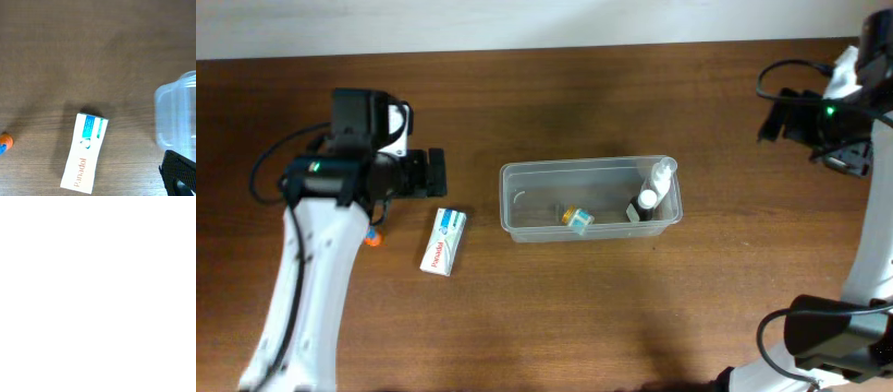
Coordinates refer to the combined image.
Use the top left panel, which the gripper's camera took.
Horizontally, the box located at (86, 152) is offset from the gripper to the right.
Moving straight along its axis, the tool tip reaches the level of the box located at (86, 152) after 13.9 cm.
